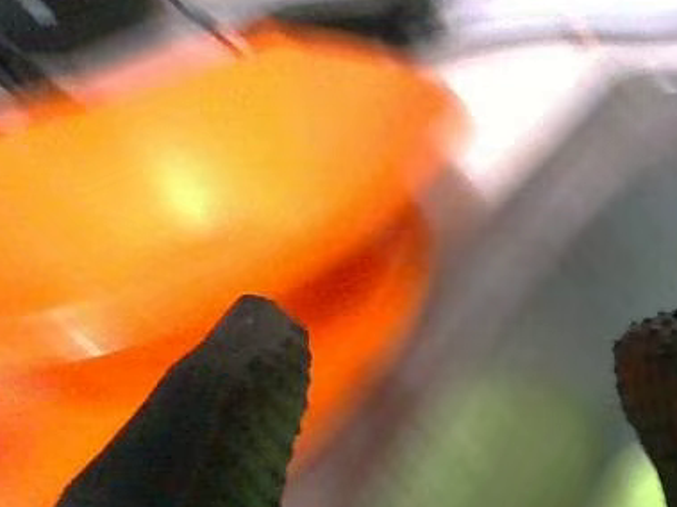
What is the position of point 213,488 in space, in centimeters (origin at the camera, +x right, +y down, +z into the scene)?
(-1.1, 2.1, 6.5)

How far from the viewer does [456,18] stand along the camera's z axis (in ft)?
1.494

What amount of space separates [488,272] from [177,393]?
0.173 meters

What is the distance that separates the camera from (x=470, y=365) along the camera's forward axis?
219 mm

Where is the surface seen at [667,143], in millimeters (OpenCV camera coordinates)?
(139, -47, 288)

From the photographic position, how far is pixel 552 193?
0.271m

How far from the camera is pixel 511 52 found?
0.404m

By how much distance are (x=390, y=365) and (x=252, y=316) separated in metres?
0.107

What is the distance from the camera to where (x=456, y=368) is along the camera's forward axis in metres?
0.212

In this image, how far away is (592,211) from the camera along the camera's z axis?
0.273 metres

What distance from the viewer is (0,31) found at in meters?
0.550

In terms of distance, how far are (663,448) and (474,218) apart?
18.3 cm

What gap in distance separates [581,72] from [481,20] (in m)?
0.105

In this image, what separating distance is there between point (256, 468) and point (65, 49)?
0.542 m

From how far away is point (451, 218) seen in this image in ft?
0.878

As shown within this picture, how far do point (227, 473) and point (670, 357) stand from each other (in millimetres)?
55

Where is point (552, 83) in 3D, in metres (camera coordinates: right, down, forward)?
(0.111, -0.088, 0.358)

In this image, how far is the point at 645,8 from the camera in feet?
1.275
